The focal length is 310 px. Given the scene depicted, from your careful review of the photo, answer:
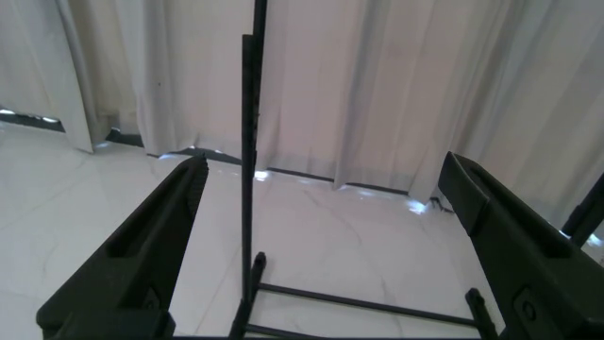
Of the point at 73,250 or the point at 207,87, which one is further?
the point at 207,87

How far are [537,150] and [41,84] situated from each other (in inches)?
93.09

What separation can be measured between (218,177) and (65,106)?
2.586 ft

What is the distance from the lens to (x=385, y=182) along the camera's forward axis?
151.7 centimetres

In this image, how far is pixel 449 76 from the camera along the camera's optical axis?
1.250 meters

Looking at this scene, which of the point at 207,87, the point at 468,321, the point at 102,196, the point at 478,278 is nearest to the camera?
the point at 468,321

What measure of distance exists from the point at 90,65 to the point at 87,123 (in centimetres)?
27.4

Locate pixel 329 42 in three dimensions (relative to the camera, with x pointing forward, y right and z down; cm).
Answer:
(125.7, 12.1, -53.2)

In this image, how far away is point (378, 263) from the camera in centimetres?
110.8

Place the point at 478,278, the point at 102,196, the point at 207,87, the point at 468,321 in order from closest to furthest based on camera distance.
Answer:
the point at 468,321
the point at 478,278
the point at 102,196
the point at 207,87

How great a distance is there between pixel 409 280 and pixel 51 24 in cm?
172.6

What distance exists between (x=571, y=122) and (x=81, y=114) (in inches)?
84.84

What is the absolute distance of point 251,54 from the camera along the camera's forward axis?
473 millimetres

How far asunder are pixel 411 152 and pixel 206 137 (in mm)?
1023

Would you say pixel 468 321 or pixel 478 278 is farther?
pixel 478 278

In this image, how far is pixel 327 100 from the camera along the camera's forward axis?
1.381m

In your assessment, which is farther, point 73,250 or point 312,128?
point 312,128

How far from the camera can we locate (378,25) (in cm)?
120.2

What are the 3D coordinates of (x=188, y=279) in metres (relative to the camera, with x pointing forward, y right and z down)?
(0.952, -0.350, 0.336)

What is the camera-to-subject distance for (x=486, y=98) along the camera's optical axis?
3.974 feet

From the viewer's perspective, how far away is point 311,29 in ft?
4.080

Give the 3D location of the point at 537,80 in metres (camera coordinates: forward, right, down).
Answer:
(1.171, 0.914, -0.350)

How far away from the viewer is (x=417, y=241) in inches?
48.70
